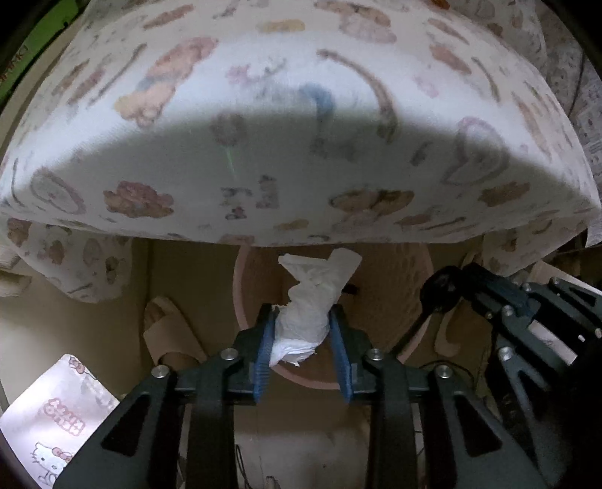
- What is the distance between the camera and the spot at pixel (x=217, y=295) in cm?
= 44.6
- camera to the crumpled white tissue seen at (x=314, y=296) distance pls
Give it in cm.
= 11.8
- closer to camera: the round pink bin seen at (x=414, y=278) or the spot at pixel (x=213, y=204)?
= spot at pixel (x=213, y=204)
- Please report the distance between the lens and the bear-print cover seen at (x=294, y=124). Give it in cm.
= 5.1
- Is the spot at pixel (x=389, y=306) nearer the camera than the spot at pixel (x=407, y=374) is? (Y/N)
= N
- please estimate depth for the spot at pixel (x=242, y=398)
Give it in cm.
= 6.4
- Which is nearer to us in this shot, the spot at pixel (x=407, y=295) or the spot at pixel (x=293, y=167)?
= spot at pixel (x=293, y=167)
